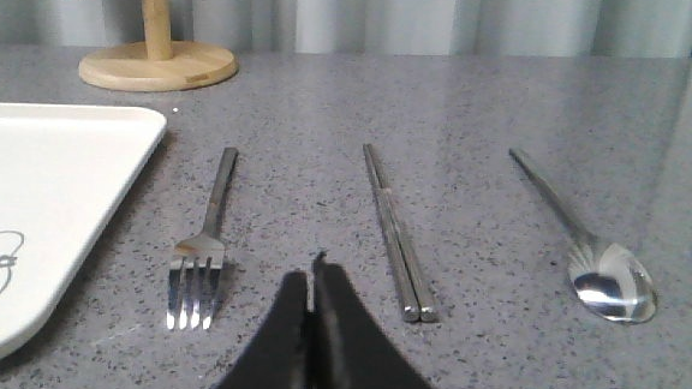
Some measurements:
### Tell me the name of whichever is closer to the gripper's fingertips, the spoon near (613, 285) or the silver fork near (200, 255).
silver fork

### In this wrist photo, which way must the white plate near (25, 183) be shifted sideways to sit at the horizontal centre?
right

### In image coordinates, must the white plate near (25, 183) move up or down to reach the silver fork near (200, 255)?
down

